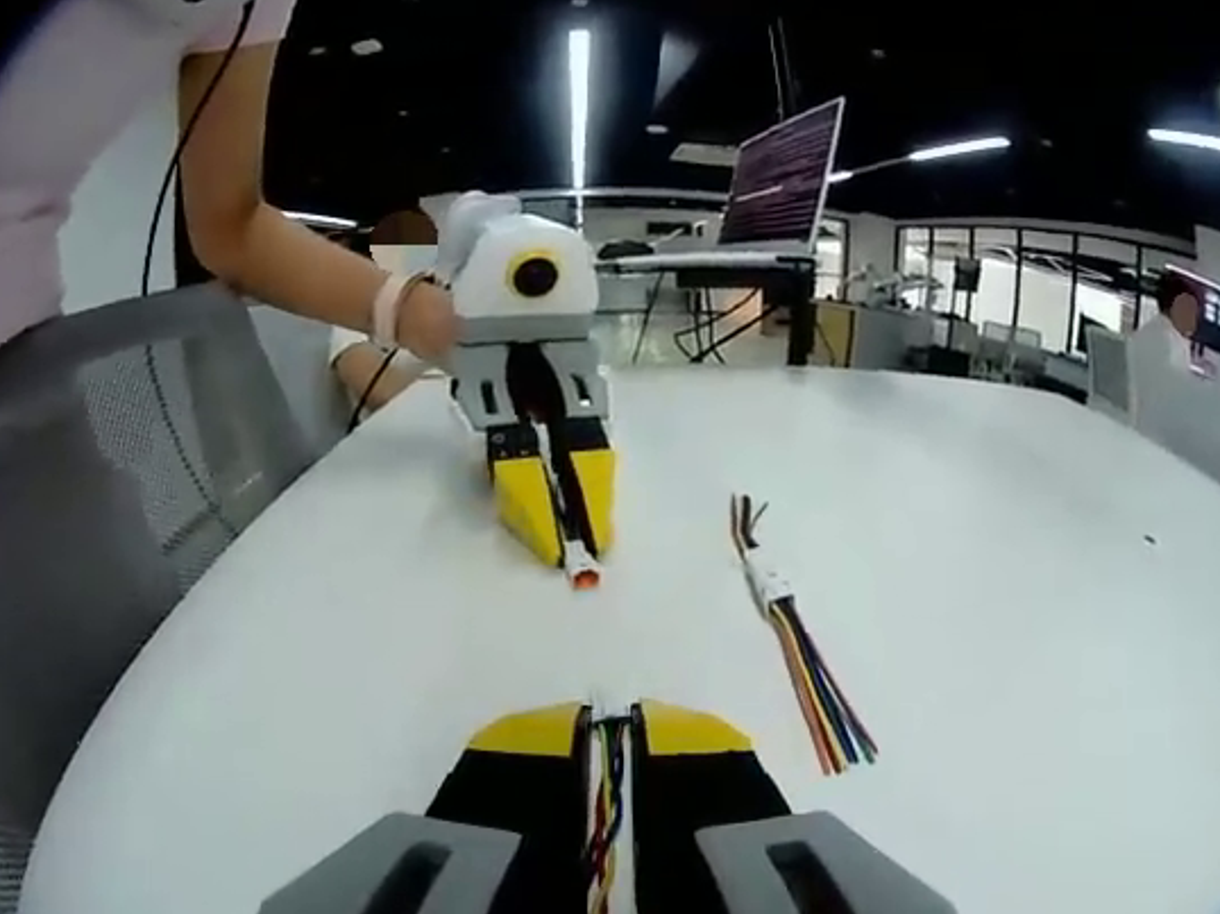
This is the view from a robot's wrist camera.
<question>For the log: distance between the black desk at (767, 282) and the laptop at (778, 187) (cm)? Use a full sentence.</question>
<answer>The real-world distance between the black desk at (767, 282) and the laptop at (778, 187) is approximately 19 centimetres.</answer>
